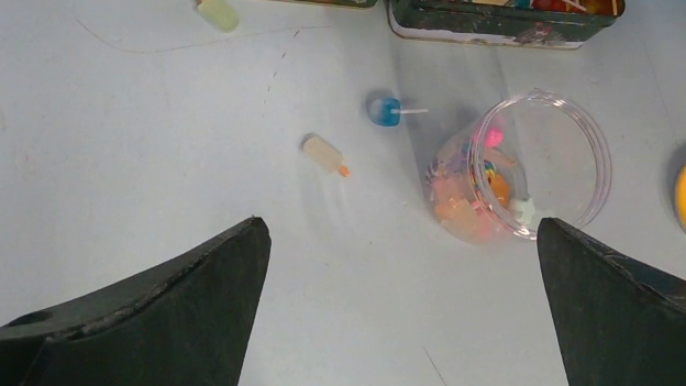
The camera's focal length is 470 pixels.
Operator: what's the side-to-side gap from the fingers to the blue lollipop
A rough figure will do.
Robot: 1 cm left
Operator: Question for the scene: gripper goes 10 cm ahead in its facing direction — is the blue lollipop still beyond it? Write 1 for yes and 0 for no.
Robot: 1
